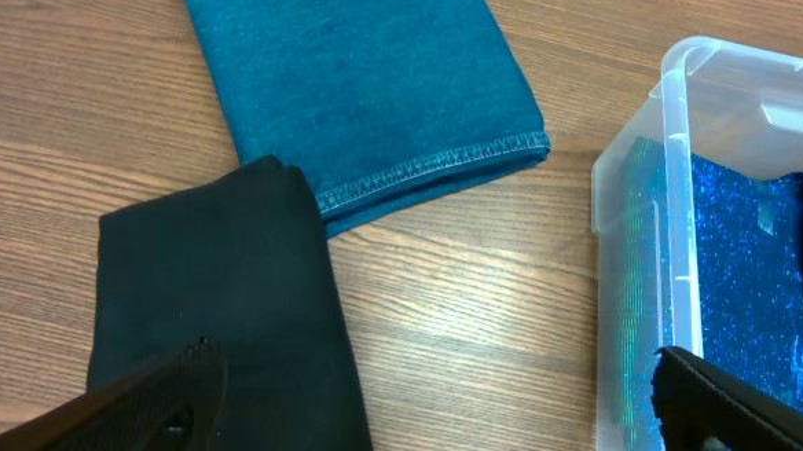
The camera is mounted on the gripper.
Prompt: The black cloth located at (213, 271) would end up on which side, left or right, if the picture were turned through 360°?
Response: Left.

Prompt: To make the centring error on the sparkly blue cloth located at (748, 209) worse, should the camera be rotated right or left?
Response: Left.

